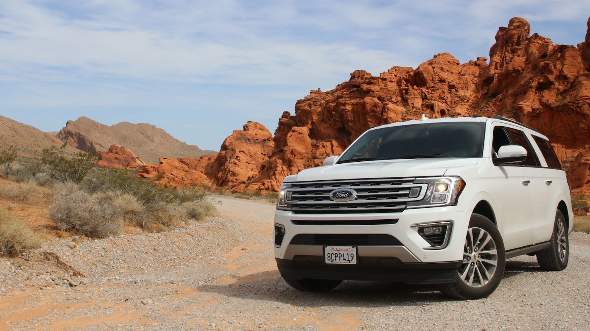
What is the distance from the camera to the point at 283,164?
53.4 metres

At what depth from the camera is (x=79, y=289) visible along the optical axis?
7.93 m

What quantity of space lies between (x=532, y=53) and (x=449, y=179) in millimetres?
52743

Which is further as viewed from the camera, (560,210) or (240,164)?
(240,164)

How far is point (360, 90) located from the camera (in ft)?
182

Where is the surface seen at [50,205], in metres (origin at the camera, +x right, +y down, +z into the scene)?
(-4.96, 0.82, 11.62)

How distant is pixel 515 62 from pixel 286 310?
53880 mm

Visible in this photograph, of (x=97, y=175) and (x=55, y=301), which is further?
(x=97, y=175)

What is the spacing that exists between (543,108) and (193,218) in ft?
115

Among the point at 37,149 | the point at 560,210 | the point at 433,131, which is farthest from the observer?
the point at 37,149

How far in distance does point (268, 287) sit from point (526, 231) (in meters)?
3.34

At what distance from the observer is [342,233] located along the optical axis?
6.02 metres

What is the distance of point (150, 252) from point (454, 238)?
6.48 meters

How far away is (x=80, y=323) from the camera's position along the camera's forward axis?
5.69 metres

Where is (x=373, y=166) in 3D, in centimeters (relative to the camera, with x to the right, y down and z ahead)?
(87, 1, 644)

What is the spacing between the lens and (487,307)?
5.81m

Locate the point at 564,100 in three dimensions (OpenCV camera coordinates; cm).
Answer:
(1903, -459, 4176)

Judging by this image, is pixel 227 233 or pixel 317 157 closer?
pixel 227 233

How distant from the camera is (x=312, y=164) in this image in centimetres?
5398

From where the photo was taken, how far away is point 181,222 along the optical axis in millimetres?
14589

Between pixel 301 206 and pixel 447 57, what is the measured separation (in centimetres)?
6215

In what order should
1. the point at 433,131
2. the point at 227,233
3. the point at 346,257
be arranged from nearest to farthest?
1. the point at 346,257
2. the point at 433,131
3. the point at 227,233

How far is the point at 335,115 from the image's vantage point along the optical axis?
55768mm
